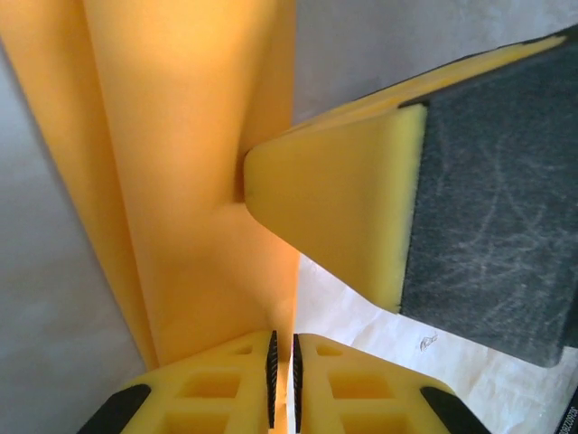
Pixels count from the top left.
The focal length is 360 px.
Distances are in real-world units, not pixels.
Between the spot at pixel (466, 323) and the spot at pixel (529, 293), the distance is 0.011 metres.
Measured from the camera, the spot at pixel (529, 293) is 0.060 metres away.
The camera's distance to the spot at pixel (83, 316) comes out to 0.069 metres.
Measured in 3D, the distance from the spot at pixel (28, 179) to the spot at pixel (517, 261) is 0.084 metres.
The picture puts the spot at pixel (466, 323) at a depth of 0.063 metres.
